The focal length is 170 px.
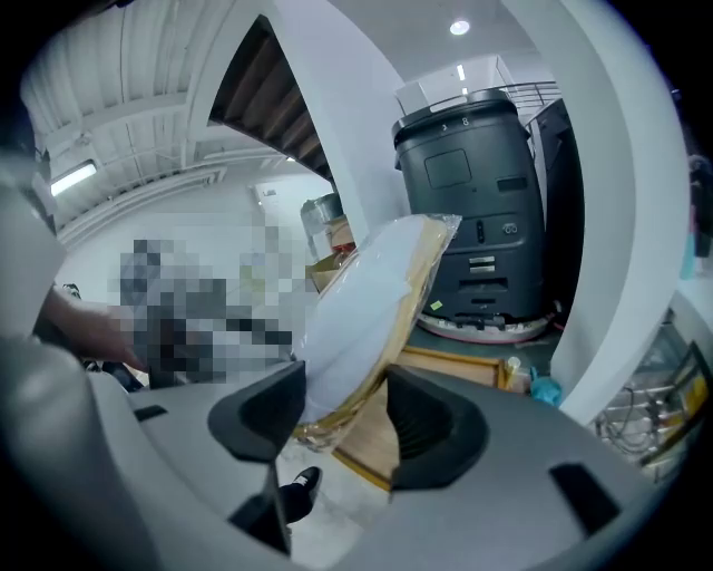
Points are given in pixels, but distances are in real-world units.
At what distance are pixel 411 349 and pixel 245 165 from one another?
367.1 centimetres

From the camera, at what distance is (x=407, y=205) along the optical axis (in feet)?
3.06

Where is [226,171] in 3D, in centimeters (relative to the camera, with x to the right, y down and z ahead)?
(-211.2, -192.7, 213.5)

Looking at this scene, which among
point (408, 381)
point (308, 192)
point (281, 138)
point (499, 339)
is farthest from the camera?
point (308, 192)

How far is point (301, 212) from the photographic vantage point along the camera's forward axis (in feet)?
6.19

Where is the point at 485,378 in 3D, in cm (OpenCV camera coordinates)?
(26.0, 18.3, 25.3)

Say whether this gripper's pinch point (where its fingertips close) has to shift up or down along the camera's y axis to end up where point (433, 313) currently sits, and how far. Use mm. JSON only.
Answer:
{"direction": "down", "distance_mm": 92}

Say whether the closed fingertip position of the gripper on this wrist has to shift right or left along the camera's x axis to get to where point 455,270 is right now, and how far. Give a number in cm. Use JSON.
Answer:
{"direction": "right", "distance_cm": 43.8}

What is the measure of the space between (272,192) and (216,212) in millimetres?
1116

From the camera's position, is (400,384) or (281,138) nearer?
(400,384)

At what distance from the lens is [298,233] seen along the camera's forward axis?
322.1 centimetres

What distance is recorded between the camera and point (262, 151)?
6.710 feet

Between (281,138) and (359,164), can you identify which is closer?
(359,164)

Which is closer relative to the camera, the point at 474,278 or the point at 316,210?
the point at 474,278

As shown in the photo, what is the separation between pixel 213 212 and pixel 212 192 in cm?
35.7

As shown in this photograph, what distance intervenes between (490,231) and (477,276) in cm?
18.4

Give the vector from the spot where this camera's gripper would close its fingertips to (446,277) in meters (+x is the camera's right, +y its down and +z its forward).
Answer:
(0.416, -0.087, 0.568)

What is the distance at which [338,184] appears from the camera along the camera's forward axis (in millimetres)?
632

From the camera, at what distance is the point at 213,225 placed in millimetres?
2138

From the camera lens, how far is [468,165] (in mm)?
439

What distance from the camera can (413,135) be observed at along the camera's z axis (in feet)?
1.57

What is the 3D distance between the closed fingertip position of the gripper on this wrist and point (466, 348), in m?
0.81

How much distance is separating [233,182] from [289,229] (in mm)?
1333

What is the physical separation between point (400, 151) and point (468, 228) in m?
0.40

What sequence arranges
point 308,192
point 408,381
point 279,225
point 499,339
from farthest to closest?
point 308,192, point 279,225, point 499,339, point 408,381

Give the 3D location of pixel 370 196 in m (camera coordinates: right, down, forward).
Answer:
(0.079, -0.375, 0.666)

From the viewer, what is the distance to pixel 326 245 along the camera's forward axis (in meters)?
1.42
